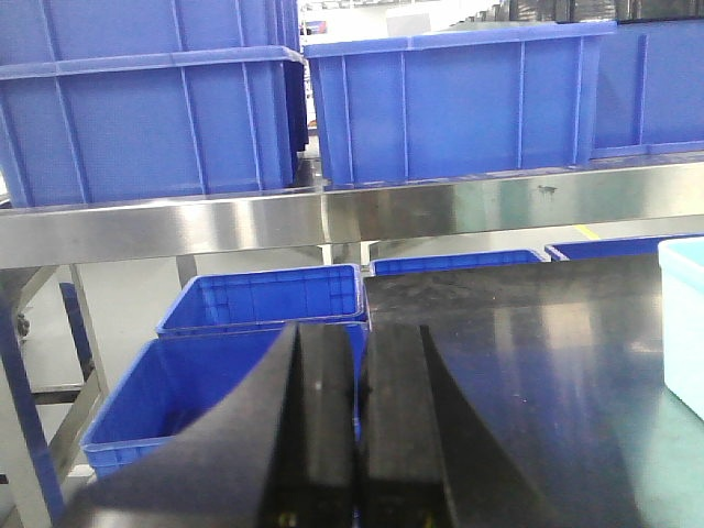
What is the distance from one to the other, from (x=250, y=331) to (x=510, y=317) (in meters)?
0.655

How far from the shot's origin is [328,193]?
1.925 ft

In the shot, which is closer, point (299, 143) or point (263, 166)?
point (263, 166)

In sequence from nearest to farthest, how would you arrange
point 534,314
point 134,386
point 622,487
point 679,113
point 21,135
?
point 622,487 < point 534,314 < point 21,135 < point 679,113 < point 134,386

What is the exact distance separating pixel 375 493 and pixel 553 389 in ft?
1.159

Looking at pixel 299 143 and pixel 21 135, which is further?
pixel 299 143

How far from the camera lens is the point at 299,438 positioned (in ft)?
0.285

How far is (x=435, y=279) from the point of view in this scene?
1.975 feet

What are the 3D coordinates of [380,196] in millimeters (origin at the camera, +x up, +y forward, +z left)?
(46, 587, -42)

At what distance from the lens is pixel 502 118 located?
63.4 cm

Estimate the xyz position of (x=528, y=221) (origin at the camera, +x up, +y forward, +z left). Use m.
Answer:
(0.019, 0.600, -0.206)

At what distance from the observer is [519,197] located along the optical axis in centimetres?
58.9

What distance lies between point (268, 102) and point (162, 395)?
638 mm

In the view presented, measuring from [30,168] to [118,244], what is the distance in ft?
0.470

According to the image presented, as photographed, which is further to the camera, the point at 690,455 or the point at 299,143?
the point at 299,143

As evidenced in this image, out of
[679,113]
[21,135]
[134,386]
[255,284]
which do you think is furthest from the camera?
[255,284]

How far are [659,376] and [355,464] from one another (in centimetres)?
38.8

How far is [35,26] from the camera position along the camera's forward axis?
1.894 ft

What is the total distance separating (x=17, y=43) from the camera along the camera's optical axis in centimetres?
58.4

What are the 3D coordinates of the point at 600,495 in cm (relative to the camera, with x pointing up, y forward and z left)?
(-13.8, 29.3, -13.9)

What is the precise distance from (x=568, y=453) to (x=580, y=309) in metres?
0.209

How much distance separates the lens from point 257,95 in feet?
1.994

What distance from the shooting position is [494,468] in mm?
76
